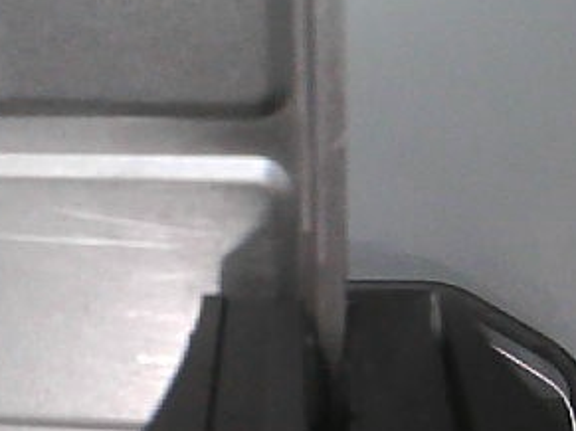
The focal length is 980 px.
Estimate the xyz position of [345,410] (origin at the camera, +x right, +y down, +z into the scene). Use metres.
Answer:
(0.006, 0.019, 0.098)

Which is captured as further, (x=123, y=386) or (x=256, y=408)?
(x=123, y=386)

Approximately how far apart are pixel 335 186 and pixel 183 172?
30 millimetres

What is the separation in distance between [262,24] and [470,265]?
0.952m

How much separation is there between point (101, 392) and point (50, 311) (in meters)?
0.015

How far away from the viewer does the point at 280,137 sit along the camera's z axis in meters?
0.136

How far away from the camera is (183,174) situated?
144 mm

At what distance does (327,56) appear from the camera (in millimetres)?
119

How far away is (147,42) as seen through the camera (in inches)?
5.43

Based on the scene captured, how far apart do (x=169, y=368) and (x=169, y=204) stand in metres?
0.025

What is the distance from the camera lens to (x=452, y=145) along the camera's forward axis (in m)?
1.002

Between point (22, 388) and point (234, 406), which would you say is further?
point (22, 388)

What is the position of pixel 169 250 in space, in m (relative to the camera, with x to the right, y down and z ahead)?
(-0.018, 0.005, 0.149)

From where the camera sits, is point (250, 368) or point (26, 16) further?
point (26, 16)

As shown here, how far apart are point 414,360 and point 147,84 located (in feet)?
0.199

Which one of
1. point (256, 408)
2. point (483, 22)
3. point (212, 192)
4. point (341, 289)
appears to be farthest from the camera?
point (483, 22)

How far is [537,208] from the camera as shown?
37.95 inches

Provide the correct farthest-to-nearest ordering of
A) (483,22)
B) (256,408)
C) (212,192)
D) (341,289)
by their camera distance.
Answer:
(483,22)
(212,192)
(341,289)
(256,408)

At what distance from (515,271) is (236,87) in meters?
0.907

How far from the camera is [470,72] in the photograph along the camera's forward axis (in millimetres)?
978

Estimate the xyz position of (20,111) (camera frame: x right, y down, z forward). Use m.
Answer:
(-0.039, -0.015, 0.144)

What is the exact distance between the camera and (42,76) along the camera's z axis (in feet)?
0.466

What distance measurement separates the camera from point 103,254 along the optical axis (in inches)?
5.94
